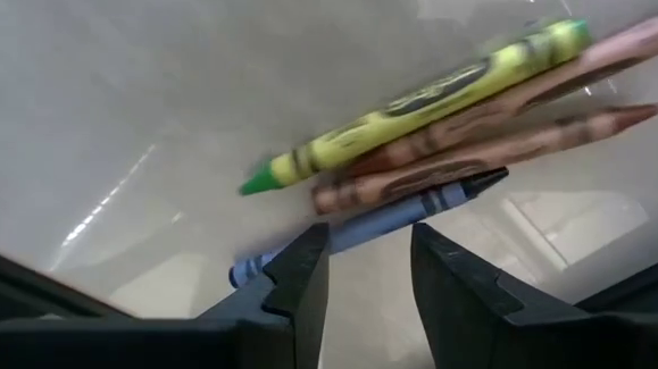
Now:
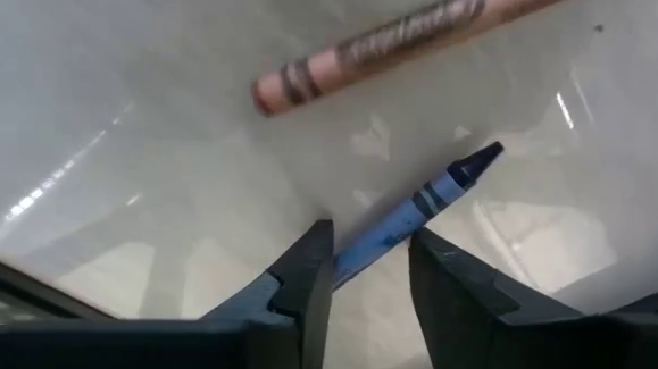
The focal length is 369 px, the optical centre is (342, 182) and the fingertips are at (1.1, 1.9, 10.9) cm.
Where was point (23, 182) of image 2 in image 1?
[77, 211]
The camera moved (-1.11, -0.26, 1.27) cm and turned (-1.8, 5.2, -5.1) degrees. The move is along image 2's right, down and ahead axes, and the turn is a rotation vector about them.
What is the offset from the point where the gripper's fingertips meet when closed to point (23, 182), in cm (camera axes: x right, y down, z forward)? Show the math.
In image 1: (77, 211)
Lens distortion: small
With the camera's turn undone = (77, 211) rotated by (1.8, -5.2, 5.1) degrees = (22, 174)
Shift in y = 174 - 182 = -8 px, too small to triangulate
Estimated depth ≈ 9.7 cm
Right of the camera ≈ -8.5 cm
Down from the camera ≈ 0.0 cm
Offset = (right, down, depth) - fingertips = (-8.5, 0.0, 9.7) - (1.1, 1.9, 10.9) = (-9.6, -1.9, -1.2) cm
Between the fingers? no
